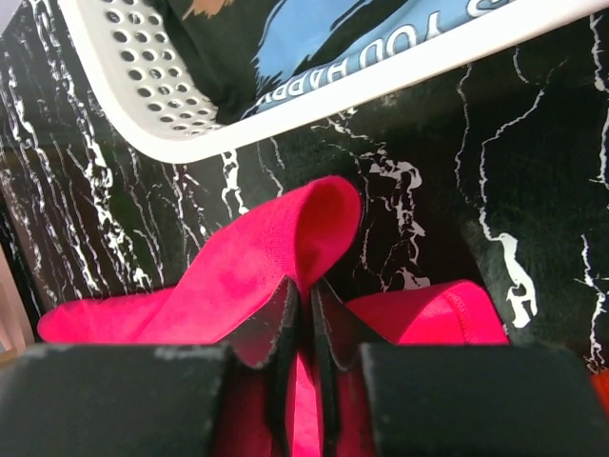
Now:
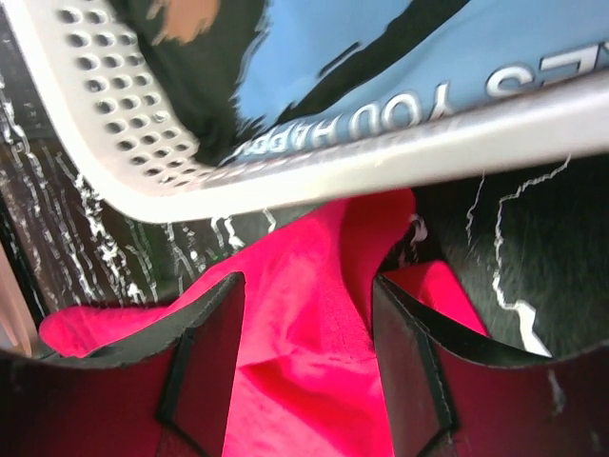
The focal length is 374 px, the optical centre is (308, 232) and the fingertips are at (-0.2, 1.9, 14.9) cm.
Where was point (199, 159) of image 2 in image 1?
[219, 120]
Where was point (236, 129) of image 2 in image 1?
[256, 87]
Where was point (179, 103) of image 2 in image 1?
[200, 74]
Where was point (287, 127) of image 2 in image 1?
[304, 74]
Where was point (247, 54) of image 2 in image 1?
[270, 16]
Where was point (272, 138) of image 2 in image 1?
[291, 84]
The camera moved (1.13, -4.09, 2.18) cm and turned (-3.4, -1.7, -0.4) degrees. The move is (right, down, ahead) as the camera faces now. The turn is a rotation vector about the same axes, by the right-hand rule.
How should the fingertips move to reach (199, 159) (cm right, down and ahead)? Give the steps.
In image 1: (219, 120)
Lens distortion: small
Without the rotation = (219, 120) rotated by (3.4, 1.7, 0.4) degrees = (230, 96)
Disparity in y = 96 - 159 = -63 px
Pixels from centre = 96 - 232 = -136 px
Depth = (focal length * move down - pixels from centre * move ahead) / disparity = (374 * (-4.09) - (-136) * 2.18) / (-63) = (-1529.66 - (-296.48)) / (-63) = -1233.18 / (-63) = 19.6 cm
Right of the camera = (x - centre x) * depth / focal length = (199 - 308) * 19.6 / 374 = -5.7 cm
Down from the camera = (y - centre y) * depth / focal length = (159 - 232) * 19.6 / 374 = -3.8 cm
From the fingertips = (right, down, depth) - fingertips = (-5.7, -3.8, 19.6) - (-0.2, 1.9, 14.9) = (-5.5, -5.7, 4.7) cm
Between the fingers? no
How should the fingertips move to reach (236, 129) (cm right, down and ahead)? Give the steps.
In image 1: (256, 87)
Lens distortion: small
Without the rotation = (256, 87) rotated by (3.4, 1.7, 0.4) degrees = (267, 61)
Disparity in y = 61 - 129 = -68 px
Pixels from centre = 61 - 232 = -171 px
Depth = (focal length * move down - pixels from centre * move ahead) / disparity = (374 * (-4.09) - (-171) * 2.18) / (-68) = (-1529.66 - (-372.78)) / (-68) = -1156.88 / (-68) = 17.0 cm
Right of the camera = (x - centre x) * depth / focal length = (236 - 308) * 17.0 / 374 = -3.3 cm
Down from the camera = (y - centre y) * depth / focal length = (129 - 232) * 17.0 / 374 = -4.7 cm
From the fingertips = (right, down, depth) - fingertips = (-3.3, -4.7, 17.0) - (-0.2, 1.9, 14.9) = (-3.1, -6.6, 2.1) cm
Between the fingers? no
